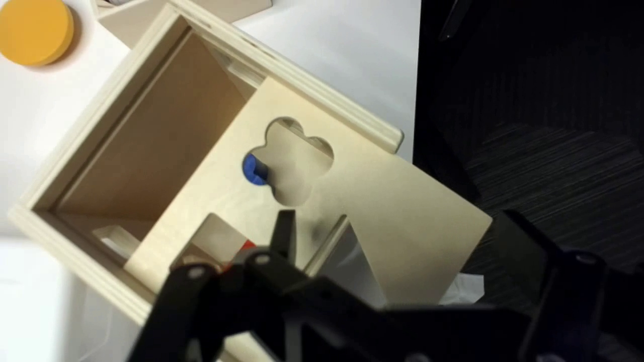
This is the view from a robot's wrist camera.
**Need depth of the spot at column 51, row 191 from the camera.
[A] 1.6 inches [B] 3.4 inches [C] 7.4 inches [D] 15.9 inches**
C

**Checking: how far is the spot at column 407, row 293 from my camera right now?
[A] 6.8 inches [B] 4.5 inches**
A

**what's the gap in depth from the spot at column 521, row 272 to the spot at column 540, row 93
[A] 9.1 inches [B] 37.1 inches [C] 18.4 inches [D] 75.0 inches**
B

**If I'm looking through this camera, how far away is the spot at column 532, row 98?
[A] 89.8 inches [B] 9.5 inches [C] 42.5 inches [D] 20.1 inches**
C

